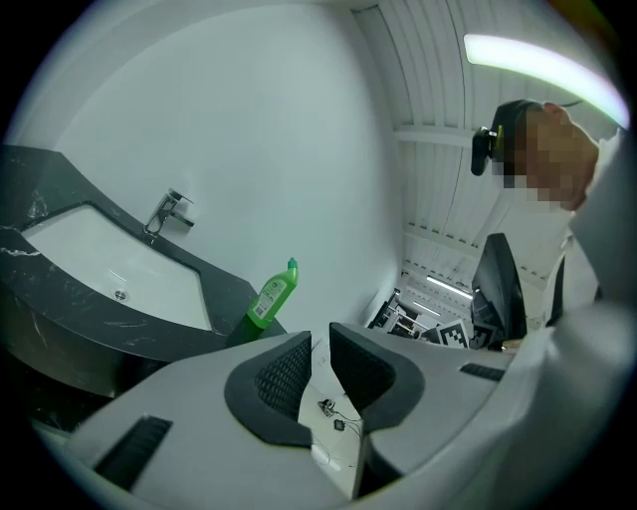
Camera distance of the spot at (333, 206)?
102.0 cm, roughly.

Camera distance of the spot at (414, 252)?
322.1 cm, roughly.

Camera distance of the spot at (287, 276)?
44.8 cm, roughly.

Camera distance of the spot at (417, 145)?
132.3 cm, roughly.

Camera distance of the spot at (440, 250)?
253.9 cm, roughly.

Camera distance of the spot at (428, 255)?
294.7 cm, roughly.

